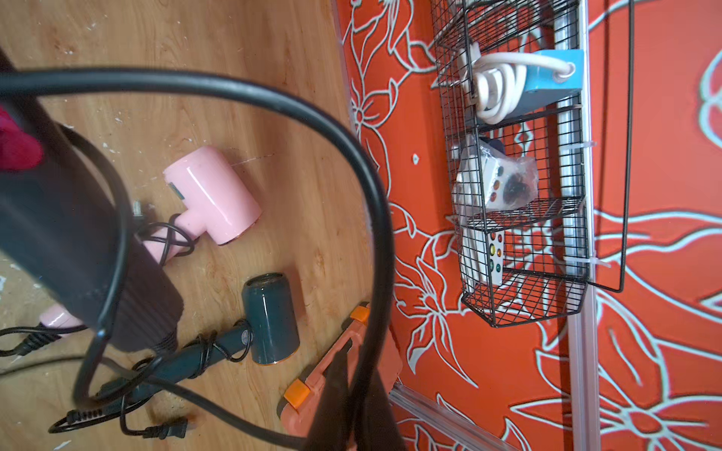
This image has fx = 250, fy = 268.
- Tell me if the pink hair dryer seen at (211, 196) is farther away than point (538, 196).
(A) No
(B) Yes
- (A) No
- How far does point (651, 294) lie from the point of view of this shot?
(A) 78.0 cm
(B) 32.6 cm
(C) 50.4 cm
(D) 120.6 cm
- (B) 32.6 cm
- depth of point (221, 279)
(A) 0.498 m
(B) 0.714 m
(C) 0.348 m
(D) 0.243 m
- (C) 0.348 m
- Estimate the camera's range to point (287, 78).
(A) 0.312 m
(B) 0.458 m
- (B) 0.458 m
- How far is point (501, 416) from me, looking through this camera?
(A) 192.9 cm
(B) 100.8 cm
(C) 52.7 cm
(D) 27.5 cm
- (C) 52.7 cm
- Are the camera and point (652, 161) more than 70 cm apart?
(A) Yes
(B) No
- (B) No
